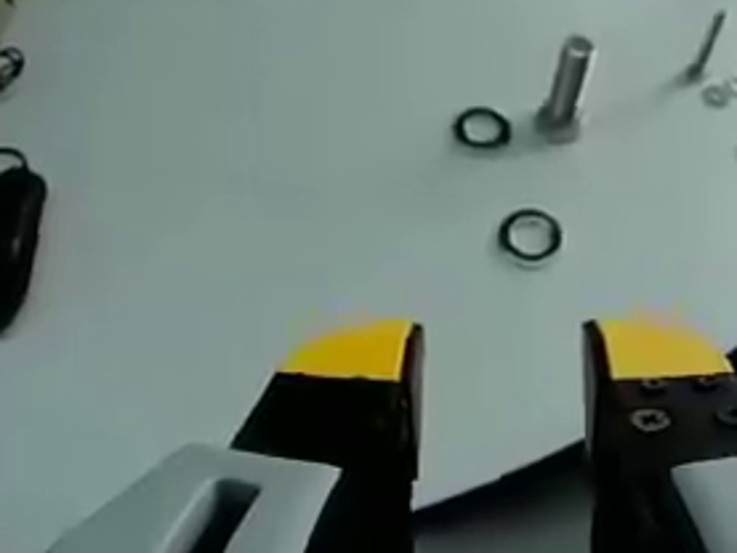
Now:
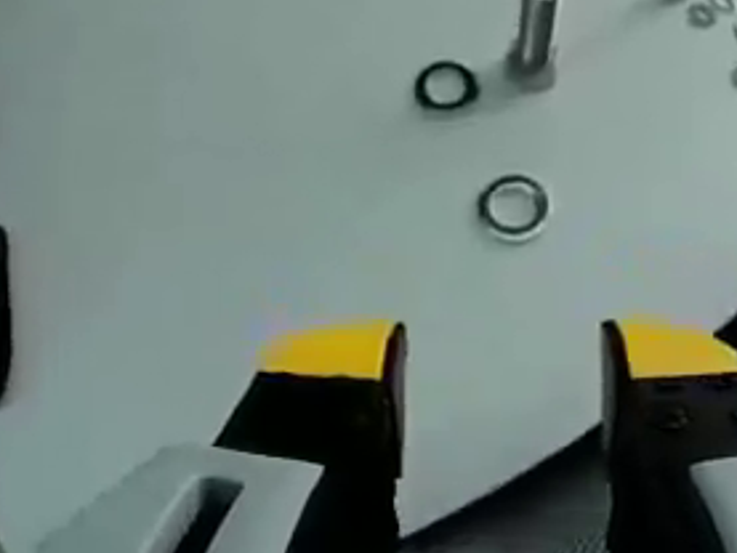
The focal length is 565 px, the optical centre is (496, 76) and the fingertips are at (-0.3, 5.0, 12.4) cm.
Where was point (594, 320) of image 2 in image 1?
[578, 324]
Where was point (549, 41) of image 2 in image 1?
[577, 97]
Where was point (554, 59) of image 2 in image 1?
[581, 118]
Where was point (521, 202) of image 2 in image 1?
[538, 234]
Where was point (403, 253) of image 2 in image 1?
[424, 272]
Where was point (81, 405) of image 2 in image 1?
[84, 359]
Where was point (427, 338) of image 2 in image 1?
[438, 343]
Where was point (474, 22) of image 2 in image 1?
[512, 79]
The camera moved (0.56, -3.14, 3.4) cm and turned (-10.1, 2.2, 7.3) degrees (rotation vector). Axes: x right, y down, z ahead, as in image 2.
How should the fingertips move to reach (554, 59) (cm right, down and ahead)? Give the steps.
In image 1: (581, 118)
Lens distortion: small
Corrected for the turn = (581, 118) rotated by (10.1, -2.2, -7.3) degrees = (558, 9)
Disparity in y = 9 − 59 = -50 px
Pixels from centre = 9 − 76 = -67 px
Depth = (focal length × move down − pixels from centre × move ahead) / disparity = (565 × (-3.14) − (-67) × 3.4) / (-50) = (-1774.1 − (-227.8)) / (-50) = -1546.3 / (-50) = 30.9 cm
Right of the camera = (x − centre x) × depth / focal length = (554 − 496) × 30.9 / 565 = 3.2 cm
Down from the camera = (y − centre y) × depth / focal length = (59 − 76) × 30.9 / 565 = -0.9 cm
From the fingertips = (right, down, depth) − fingertips = (3.2, -0.9, 30.9) − (-0.3, 5.0, 12.4) = (3.5, -5.9, 18.5) cm
Between the fingers? no
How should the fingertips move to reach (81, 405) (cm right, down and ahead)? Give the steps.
In image 1: (84, 359)
Lens distortion: too large to triangulate
Depth ≈ 18.7 cm
Right of the camera ≈ -20.6 cm
Down from the camera ≈ 16.4 cm
From the fingertips = (right, down, depth) − fingertips = (-20.6, 16.4, 18.7) − (-0.3, 5.0, 12.4) = (-20.3, 11.4, 6.3) cm
Between the fingers? no
